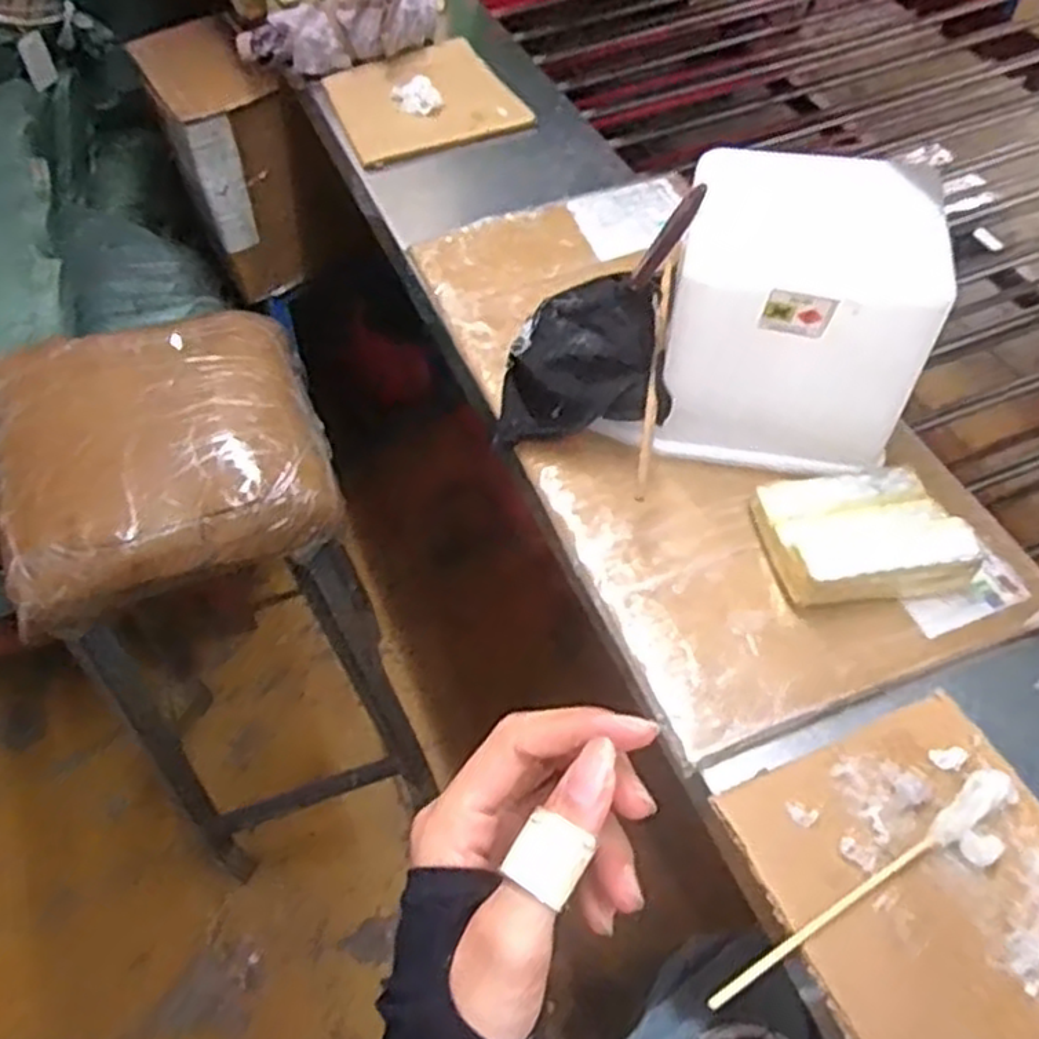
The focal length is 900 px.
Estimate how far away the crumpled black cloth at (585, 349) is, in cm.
63.8
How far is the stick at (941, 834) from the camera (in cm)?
46.5
